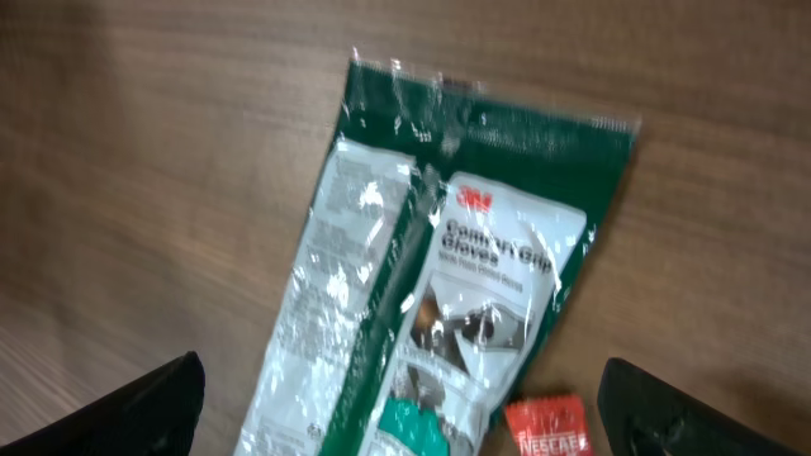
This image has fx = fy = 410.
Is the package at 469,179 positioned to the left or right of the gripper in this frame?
Right

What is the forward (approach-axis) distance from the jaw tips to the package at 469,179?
Roughly 0.112 meters

